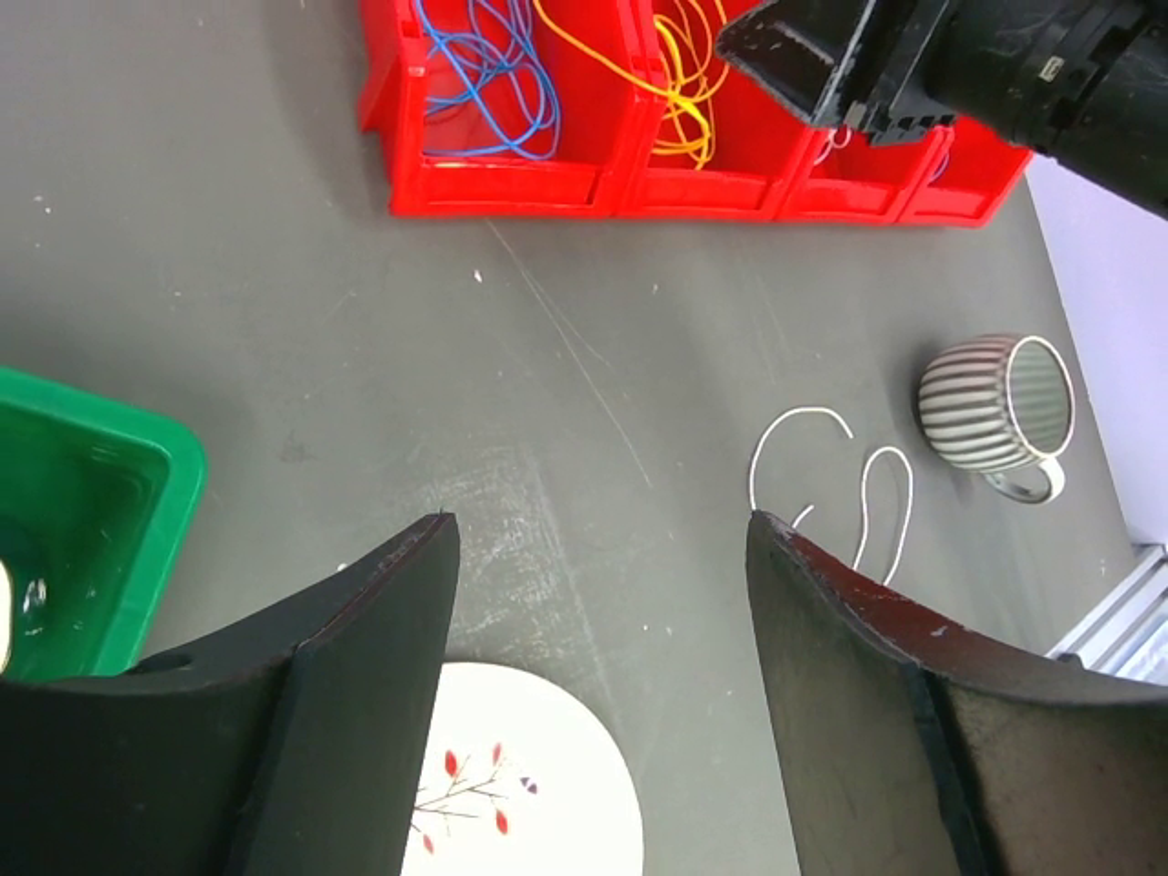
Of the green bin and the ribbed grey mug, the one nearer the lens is the green bin.
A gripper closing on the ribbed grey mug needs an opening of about four inches.
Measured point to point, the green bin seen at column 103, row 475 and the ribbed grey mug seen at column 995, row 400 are twenty inches apart.
